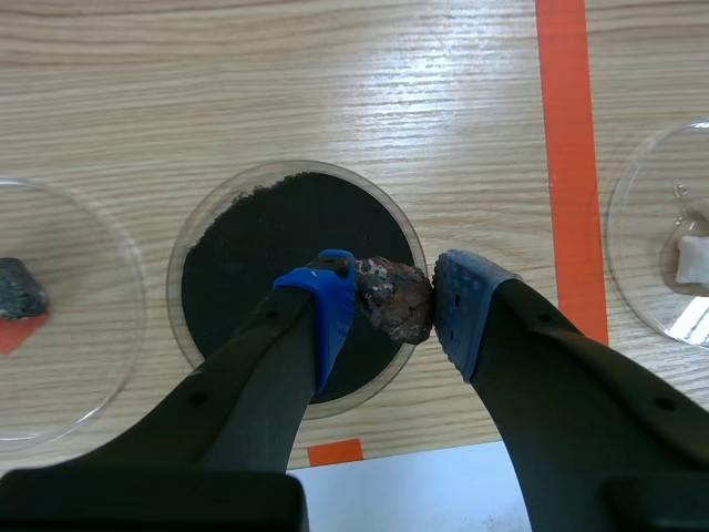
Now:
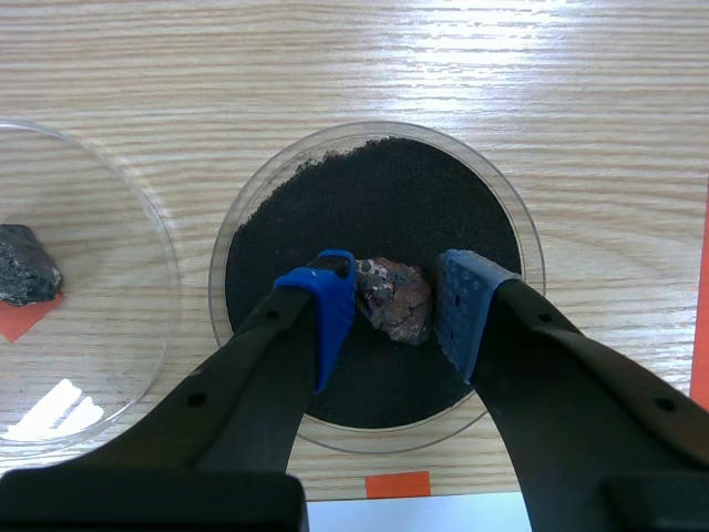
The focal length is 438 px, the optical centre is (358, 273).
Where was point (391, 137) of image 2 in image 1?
[303, 172]
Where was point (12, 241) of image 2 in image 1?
[9, 268]
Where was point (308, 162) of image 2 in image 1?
[241, 195]
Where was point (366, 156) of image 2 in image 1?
[287, 188]
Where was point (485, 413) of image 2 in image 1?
[400, 385]
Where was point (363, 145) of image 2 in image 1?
[283, 179]
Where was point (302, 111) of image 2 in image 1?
[234, 157]
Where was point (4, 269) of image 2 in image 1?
[4, 290]
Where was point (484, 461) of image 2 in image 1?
[404, 426]
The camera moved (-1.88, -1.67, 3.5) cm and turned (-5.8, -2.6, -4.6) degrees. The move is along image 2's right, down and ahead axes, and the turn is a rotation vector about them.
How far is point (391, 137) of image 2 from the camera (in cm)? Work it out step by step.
In image 1: (303, 172)
Lens distortion: small
Corrected for the turn = (303, 172) rotated by (5.8, 2.6, 4.6) degrees = (332, 121)
Shift in x = 332 - 391 = -59 px
Pixels from centre = 332 - 358 = -26 px
Depth = (focal length * move right - pixels from centre * move ahead) / shift = (438 * (-1.88) - (-26) * 3.5) / (-59) = (-823.44 - (-91)) / (-59) = -732.44 / (-59) = 12.4 cm
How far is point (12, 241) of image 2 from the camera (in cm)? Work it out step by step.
In image 1: (9, 268)
Lens distortion: small
Corrected for the turn = (9, 268) rotated by (5.8, 2.6, 4.6) degrees = (41, 198)
Shift in y = 198 - 241 = -43 px
Pixels from centre = 198 - 273 = -75 px
Depth = (focal length * move down - pixels from centre * move ahead) / shift = (438 * (-1.67) - (-75) * 3.5) / (-43) = (-731.46 - (-262.5)) / (-43) = -468.96 / (-43) = 10.9 cm
